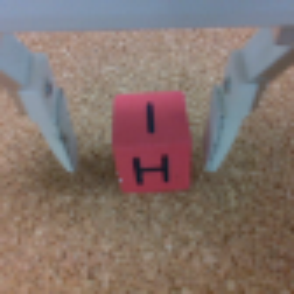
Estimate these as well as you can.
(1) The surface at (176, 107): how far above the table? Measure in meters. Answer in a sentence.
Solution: Measured up from the table, the surface at (176, 107) is at 0.039 meters.
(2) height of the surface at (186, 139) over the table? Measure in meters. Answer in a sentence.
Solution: Relative to the table, the height of the surface at (186, 139) is 0.038 meters.
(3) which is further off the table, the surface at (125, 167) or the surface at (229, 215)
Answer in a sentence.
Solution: Of the surface at (125, 167) and the surface at (229, 215), the surface at (125, 167) is higher.
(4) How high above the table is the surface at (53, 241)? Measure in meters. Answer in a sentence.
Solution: Measured up from the table, the surface at (53, 241) is at 0.000 meters.
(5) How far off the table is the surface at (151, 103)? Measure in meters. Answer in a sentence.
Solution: Measured up from the table, the surface at (151, 103) is at 0.038 meters.
